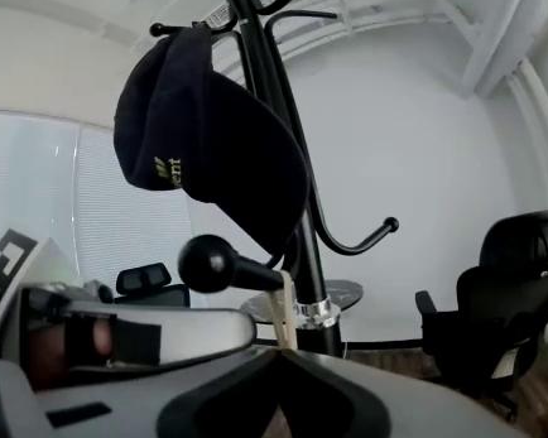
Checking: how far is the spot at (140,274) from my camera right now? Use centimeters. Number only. 105.6
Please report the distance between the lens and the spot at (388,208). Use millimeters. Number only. 1302
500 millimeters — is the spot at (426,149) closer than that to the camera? No
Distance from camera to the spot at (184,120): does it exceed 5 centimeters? Yes
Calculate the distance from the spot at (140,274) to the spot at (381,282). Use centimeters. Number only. 172.1
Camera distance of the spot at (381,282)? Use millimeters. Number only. 1280
